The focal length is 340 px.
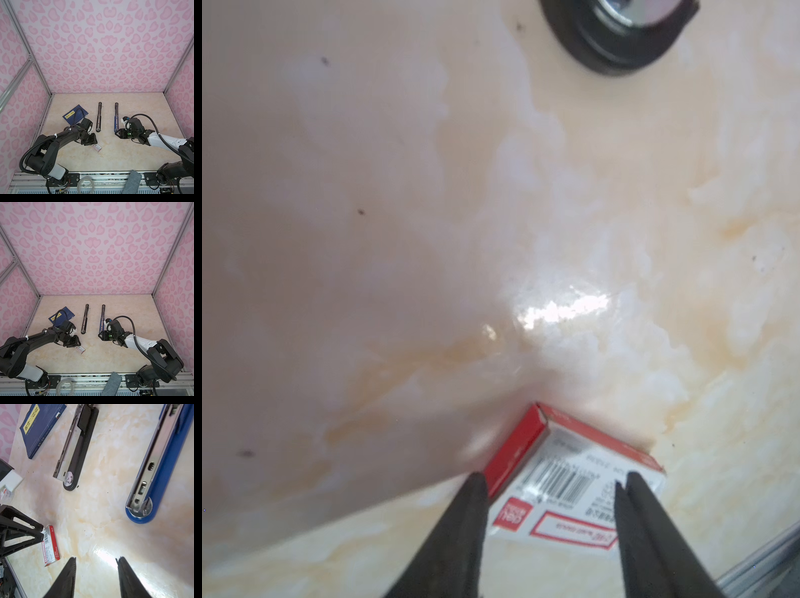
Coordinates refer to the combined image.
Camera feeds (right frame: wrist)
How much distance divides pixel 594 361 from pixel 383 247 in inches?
2.72

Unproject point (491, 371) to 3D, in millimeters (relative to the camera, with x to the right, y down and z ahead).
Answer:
(-2, 19, 96)

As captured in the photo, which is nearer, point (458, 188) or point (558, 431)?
point (458, 188)

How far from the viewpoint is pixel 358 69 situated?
0.065 meters

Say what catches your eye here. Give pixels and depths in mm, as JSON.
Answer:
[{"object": "box", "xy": [596, 441], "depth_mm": 105}]

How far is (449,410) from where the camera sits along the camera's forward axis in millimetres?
96

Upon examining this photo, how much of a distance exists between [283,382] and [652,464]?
121 mm

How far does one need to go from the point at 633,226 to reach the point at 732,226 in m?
0.042

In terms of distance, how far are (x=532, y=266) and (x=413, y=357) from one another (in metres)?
0.037

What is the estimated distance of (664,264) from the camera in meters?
0.101

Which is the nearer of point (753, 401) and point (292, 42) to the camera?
point (292, 42)

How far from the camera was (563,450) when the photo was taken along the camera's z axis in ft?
0.332

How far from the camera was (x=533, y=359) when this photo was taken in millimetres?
99

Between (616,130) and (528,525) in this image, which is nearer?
(616,130)

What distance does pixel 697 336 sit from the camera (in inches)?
4.63

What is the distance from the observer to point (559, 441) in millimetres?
99

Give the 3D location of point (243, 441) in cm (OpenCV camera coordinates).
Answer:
(-5.5, 2.9, 8.3)

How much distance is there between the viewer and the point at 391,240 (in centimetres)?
7.7
